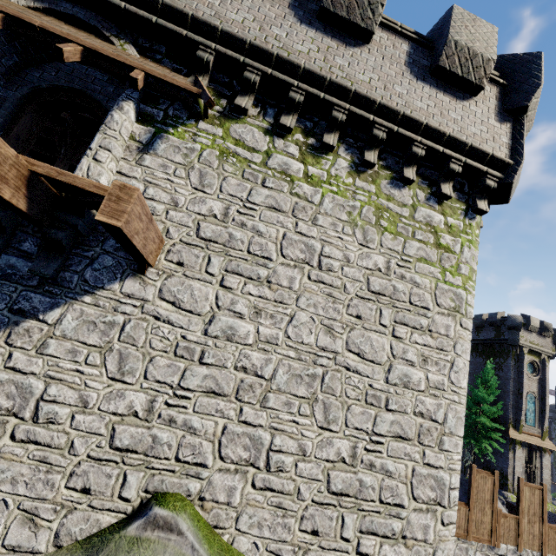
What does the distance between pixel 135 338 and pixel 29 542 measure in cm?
284

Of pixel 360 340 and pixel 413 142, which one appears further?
pixel 413 142

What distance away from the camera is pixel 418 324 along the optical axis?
571cm

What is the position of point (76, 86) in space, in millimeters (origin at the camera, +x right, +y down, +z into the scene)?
(-4496, -4264, 6188)

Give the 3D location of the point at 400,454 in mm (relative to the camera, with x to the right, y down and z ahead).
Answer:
(2226, 3202, 5035)

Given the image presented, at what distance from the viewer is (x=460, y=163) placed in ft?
21.3

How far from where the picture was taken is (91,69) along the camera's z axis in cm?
650

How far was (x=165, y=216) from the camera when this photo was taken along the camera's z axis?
5062 millimetres

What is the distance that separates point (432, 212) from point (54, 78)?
29.9 feet

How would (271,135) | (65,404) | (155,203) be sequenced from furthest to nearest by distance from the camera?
(271,135)
(155,203)
(65,404)

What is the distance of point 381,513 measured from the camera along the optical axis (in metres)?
4.74

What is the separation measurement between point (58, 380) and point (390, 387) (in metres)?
5.56

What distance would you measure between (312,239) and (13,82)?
7.32m

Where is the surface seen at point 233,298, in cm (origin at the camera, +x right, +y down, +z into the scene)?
(-80, 37, 500)

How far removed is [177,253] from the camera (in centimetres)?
496

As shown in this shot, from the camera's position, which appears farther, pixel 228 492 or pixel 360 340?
pixel 360 340

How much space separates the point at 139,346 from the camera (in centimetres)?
450

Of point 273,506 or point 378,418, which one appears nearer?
point 273,506

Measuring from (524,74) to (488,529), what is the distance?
542 inches

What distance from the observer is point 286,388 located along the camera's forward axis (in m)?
4.85

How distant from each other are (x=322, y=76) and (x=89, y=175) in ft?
16.6

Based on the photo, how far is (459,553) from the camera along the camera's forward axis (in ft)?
29.1

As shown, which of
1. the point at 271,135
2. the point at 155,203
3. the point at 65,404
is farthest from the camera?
the point at 271,135
